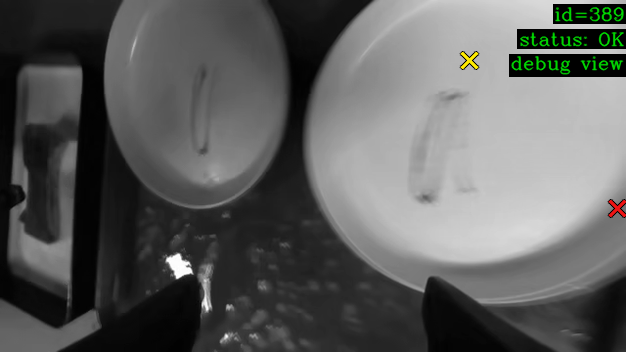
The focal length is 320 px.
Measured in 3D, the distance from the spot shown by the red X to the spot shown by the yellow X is 0.104 meters.
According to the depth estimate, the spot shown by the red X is 0.152 meters from the camera.
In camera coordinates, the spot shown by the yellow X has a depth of 0.181 meters.
